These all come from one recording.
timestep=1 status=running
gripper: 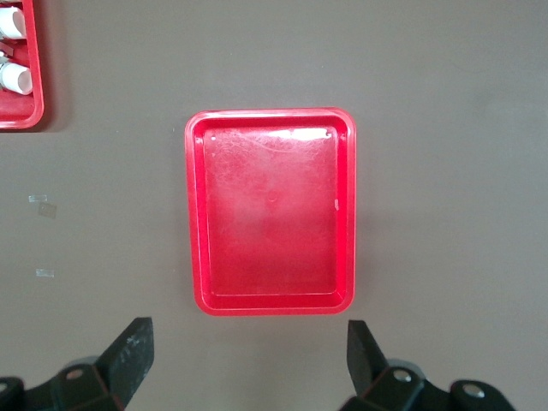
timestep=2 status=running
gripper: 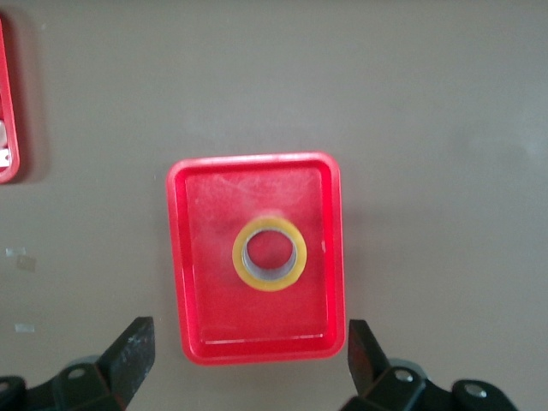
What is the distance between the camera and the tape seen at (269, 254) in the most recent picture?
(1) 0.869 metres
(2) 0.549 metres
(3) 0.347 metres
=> 2
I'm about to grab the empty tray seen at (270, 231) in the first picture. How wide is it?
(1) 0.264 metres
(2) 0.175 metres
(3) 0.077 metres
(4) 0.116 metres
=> 1
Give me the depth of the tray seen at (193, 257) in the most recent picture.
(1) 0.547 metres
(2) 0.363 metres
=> 1
